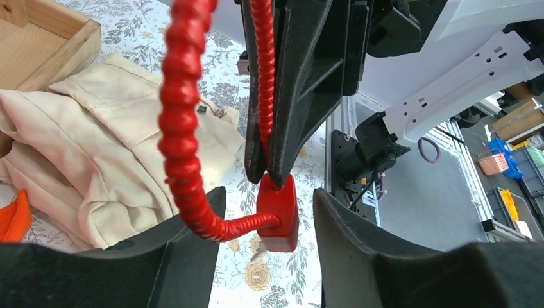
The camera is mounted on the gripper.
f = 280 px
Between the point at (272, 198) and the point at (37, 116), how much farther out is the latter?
Roughly 15.5 cm.
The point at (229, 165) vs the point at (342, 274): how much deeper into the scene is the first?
Around 34.6 cm, I think.
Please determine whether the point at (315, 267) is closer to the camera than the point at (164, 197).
no
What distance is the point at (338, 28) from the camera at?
I'd estimate 13.9 cm.
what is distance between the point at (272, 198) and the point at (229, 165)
Roughly 31.9 cm.
